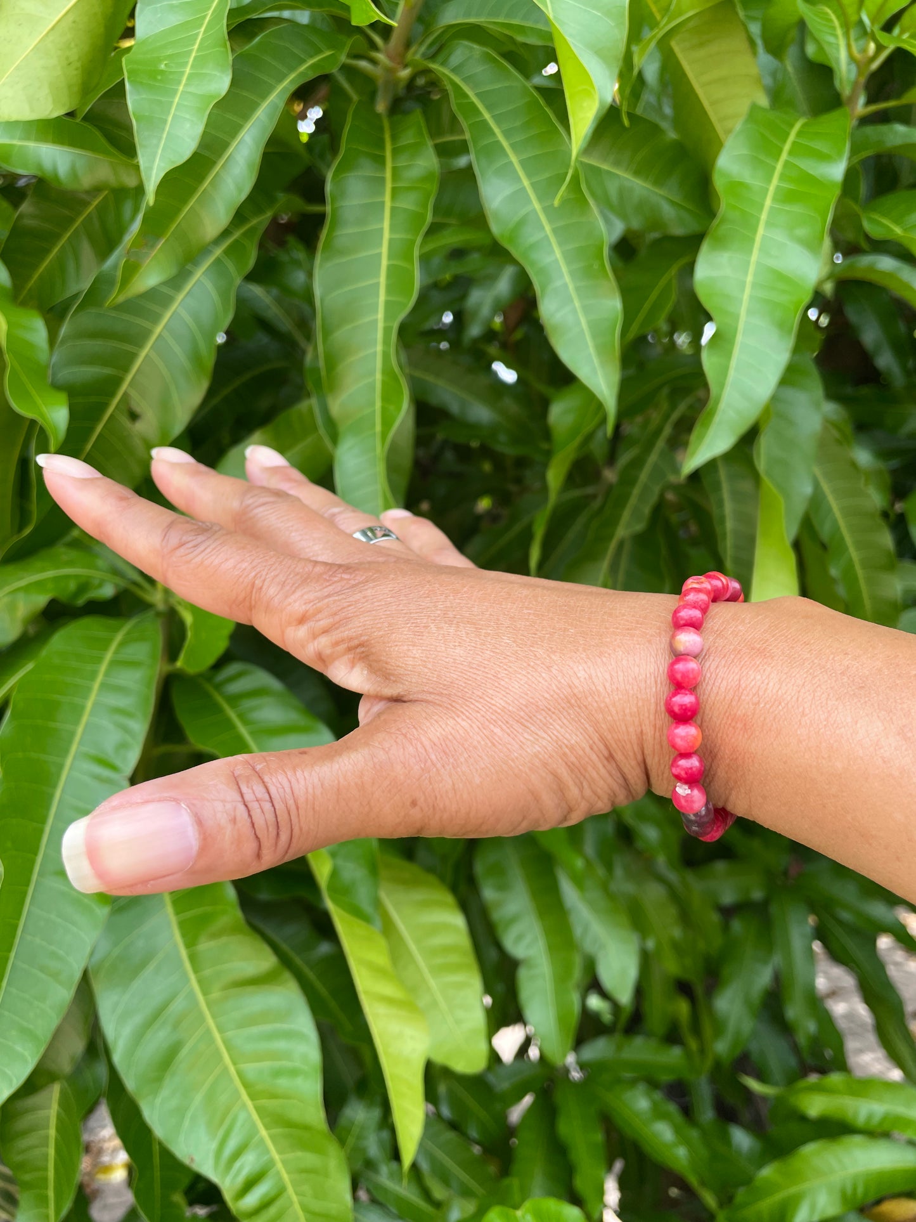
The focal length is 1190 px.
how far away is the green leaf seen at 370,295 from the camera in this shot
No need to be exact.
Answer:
37 cm
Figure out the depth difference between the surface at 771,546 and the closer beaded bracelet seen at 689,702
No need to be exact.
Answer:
11 cm
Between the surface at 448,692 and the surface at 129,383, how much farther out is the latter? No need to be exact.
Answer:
7 cm
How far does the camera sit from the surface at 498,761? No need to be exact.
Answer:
30 cm
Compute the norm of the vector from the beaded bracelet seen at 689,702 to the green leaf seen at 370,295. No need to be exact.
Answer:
17 cm
